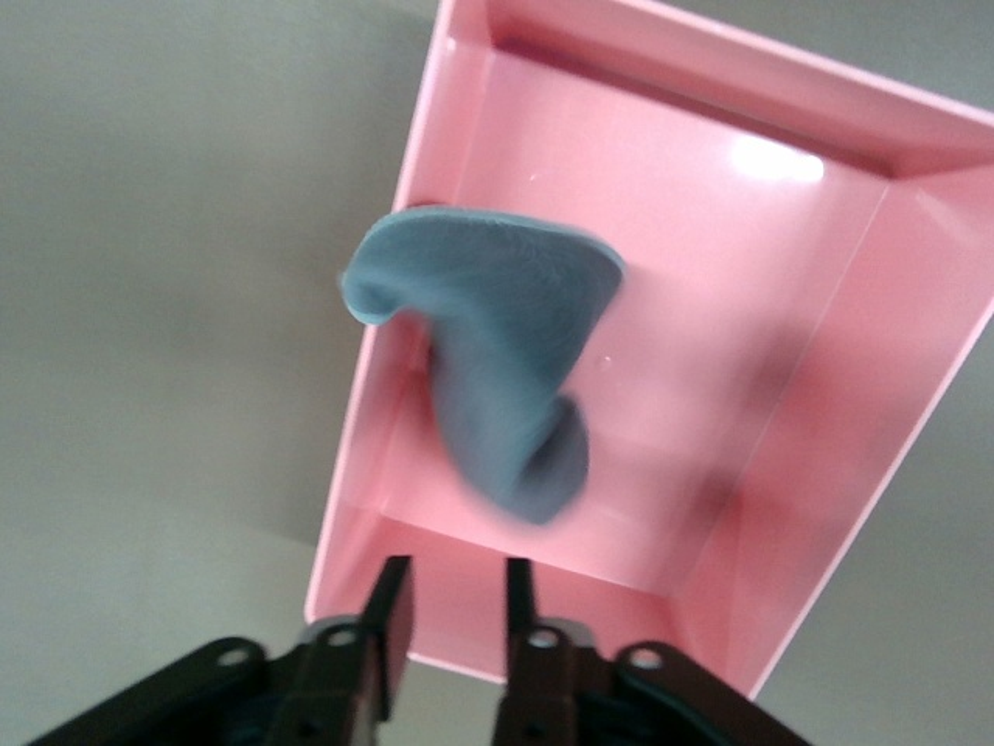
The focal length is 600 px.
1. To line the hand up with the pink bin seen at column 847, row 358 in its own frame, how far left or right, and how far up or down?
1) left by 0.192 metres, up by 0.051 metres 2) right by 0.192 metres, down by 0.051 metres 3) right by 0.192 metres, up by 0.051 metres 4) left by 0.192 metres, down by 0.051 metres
3
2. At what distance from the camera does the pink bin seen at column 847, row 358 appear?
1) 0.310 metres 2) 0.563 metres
1
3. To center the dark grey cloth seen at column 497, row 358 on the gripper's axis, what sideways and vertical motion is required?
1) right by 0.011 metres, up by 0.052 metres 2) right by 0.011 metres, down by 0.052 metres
1
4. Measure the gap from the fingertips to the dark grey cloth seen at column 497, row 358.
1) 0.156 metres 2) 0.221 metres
1
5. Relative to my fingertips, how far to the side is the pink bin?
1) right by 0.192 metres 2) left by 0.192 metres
1
